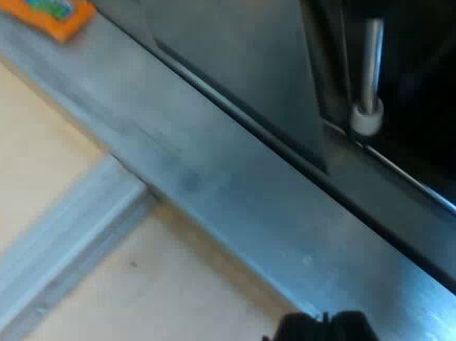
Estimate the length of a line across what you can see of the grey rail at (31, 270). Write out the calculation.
Actual size ≈ 3.7 cm
Edges: (9, 248), (60, 298)
Size in pixels = sqrt((60 - 9)^2 + (298 - 248)^2) = 71 px
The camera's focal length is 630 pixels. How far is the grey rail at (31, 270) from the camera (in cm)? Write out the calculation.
Distance from the camera = focal length * actual size / size in pixels = 630 * 3.7 / 71 = 32.8 cm
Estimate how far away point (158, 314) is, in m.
0.339
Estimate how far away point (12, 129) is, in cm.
37.9
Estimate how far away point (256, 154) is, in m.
0.310
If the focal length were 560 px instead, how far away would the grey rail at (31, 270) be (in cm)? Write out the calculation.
Distance from the camera = focal length * actual size / size in pixels = 560 * 3.7 / 71 = 29.2 cm
